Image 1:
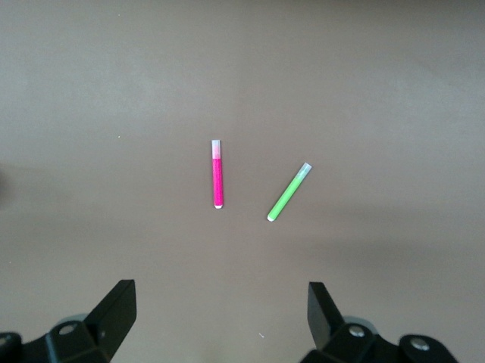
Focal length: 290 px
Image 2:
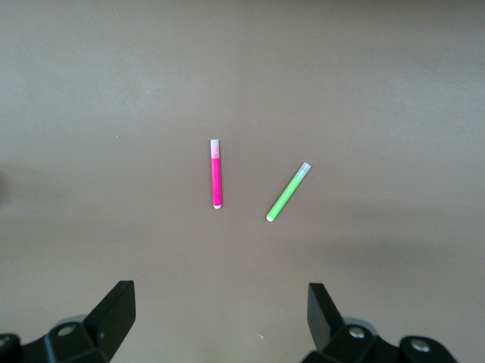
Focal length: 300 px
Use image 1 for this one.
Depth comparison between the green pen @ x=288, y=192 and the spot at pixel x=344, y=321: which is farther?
the green pen @ x=288, y=192
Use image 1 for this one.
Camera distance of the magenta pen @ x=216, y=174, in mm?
566 millimeters
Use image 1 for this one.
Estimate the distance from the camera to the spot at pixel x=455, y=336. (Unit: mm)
611 millimeters
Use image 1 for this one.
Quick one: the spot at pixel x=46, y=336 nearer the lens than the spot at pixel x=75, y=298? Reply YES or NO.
YES
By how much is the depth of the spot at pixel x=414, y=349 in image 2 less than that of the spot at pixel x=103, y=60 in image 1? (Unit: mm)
451 millimeters
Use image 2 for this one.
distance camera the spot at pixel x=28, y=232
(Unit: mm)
607 millimeters
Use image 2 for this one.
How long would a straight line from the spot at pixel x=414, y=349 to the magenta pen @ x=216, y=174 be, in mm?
489 millimeters
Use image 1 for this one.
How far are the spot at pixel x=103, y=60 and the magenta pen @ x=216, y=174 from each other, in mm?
303 millimeters
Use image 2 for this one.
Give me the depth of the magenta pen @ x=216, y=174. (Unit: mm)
567 millimeters
